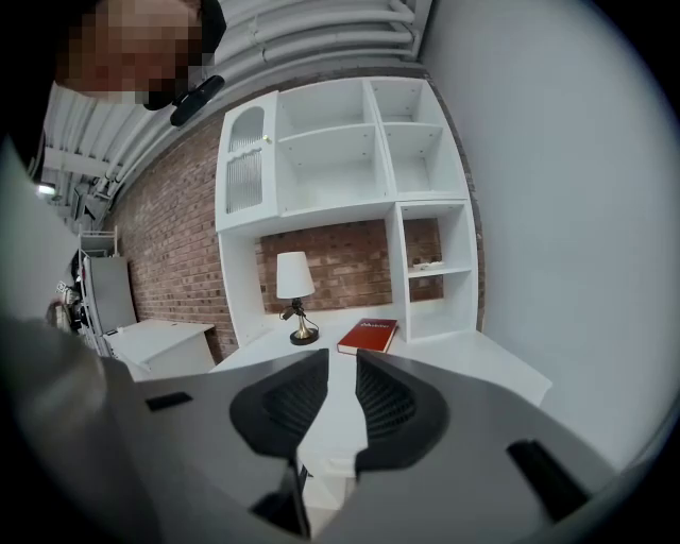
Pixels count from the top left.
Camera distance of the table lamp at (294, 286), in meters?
0.596
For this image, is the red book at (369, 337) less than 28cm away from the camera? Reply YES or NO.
NO
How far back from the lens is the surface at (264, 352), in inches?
22.8
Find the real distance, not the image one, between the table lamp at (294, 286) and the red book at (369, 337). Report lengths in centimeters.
34.2
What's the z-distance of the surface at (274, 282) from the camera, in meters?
0.895
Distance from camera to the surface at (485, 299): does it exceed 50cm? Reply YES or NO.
YES
